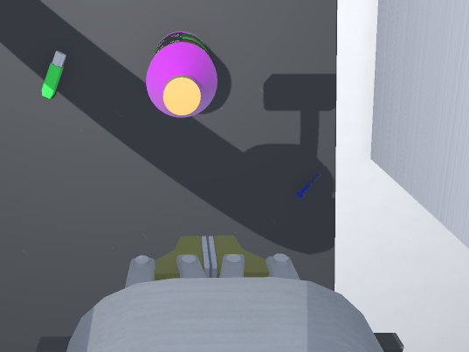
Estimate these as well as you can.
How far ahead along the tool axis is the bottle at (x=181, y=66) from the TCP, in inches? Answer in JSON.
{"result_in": 9.6}

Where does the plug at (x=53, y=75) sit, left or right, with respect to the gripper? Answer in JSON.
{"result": "left"}

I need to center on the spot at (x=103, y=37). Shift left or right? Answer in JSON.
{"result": "left"}

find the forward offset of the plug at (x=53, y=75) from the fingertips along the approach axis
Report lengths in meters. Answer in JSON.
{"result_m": 0.395}

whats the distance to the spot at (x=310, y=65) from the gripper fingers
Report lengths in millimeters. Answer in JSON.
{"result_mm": 433}

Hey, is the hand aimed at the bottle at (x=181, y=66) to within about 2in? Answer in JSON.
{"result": true}

